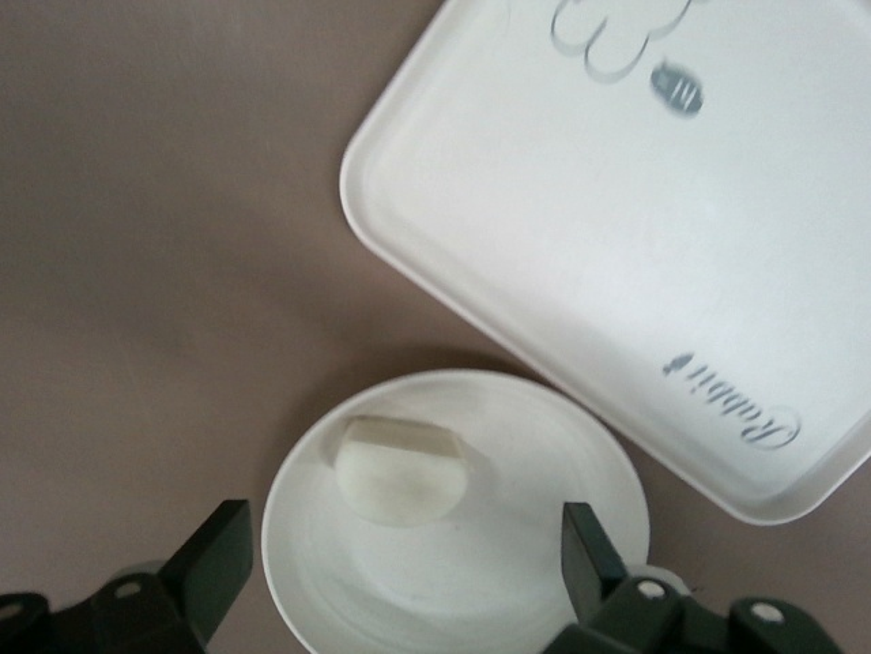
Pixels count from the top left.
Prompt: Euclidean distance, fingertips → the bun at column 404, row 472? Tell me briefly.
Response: Around 101 mm to the bun at column 404, row 472.

